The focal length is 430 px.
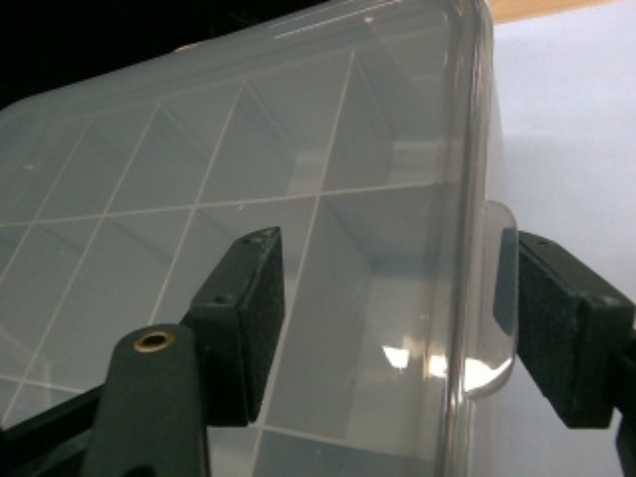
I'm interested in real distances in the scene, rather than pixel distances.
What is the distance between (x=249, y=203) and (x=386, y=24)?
9.0cm

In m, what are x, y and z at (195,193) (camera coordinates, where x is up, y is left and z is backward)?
(0.021, 0.056, -0.204)

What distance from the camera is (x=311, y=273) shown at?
0.15m

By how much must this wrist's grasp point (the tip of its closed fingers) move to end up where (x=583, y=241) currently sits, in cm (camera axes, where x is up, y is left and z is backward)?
(0.7, -8.4, -4.7)

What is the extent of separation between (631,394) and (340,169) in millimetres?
124

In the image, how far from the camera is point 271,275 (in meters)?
0.09

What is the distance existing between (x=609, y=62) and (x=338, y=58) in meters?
0.13

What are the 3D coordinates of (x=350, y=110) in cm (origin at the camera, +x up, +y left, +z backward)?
(5.3, -1.4, -17.9)

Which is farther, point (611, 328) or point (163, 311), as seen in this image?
point (163, 311)

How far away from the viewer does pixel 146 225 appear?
0.21 meters

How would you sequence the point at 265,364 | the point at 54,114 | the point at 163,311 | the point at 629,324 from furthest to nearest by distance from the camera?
the point at 54,114, the point at 163,311, the point at 265,364, the point at 629,324

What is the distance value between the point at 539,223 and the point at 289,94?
0.412 feet

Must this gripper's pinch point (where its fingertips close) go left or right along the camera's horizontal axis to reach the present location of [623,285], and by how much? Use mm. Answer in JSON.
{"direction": "right", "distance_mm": 90}

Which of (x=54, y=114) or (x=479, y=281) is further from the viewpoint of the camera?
(x=54, y=114)

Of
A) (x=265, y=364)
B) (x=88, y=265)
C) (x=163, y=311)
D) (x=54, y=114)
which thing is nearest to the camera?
(x=265, y=364)

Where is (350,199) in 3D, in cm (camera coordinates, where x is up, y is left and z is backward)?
(1.4, -1.2, -15.4)

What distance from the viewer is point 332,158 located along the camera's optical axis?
0.17 m

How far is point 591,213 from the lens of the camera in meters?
0.16

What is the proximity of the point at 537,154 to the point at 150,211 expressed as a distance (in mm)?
181

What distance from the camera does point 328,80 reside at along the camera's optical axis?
192mm

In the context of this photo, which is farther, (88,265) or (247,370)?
(88,265)

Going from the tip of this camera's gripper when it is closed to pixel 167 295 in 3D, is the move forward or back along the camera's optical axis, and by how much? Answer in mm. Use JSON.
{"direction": "forward", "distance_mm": 63}

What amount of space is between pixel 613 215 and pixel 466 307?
114 mm

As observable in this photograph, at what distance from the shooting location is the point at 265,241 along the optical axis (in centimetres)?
9.5

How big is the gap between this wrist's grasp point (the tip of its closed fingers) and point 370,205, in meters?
0.04

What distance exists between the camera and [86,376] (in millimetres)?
180

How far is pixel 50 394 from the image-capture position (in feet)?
0.60
